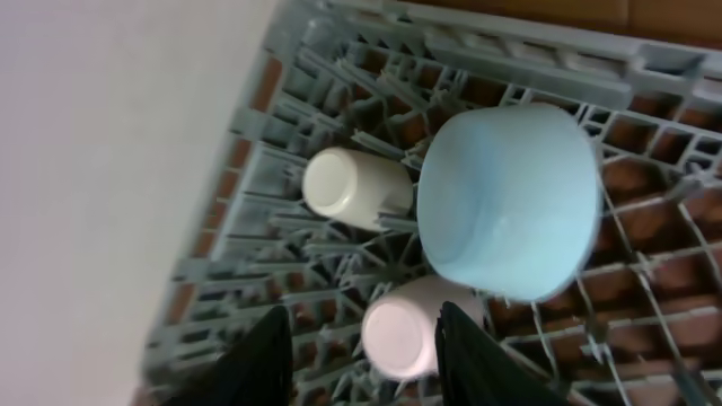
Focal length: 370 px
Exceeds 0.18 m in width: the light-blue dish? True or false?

False

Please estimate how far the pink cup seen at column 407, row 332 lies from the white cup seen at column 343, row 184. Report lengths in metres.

Around 0.120 m

